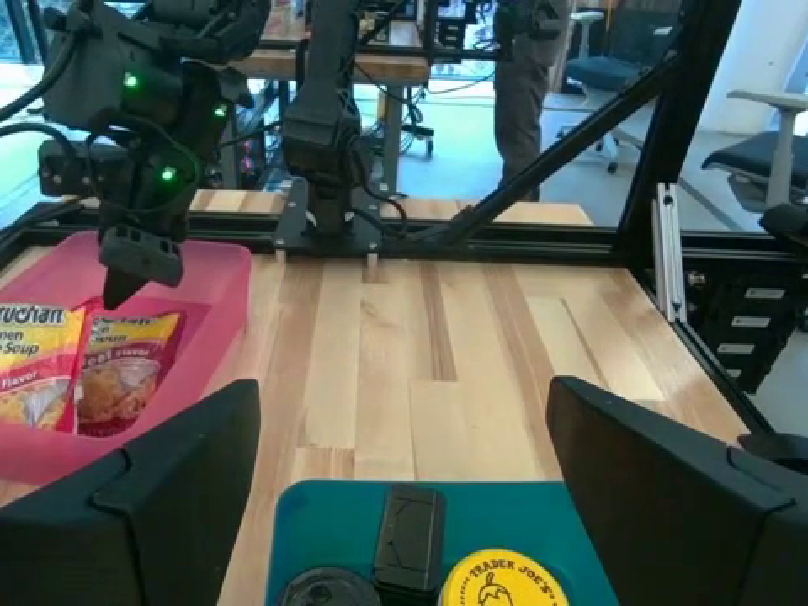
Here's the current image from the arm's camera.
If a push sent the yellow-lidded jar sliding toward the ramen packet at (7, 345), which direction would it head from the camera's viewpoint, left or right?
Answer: left
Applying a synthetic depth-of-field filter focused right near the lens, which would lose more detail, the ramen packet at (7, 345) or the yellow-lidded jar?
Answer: the ramen packet
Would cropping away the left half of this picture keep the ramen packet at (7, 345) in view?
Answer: no
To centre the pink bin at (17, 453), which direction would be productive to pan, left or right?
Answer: left
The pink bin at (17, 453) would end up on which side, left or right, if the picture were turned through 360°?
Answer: left
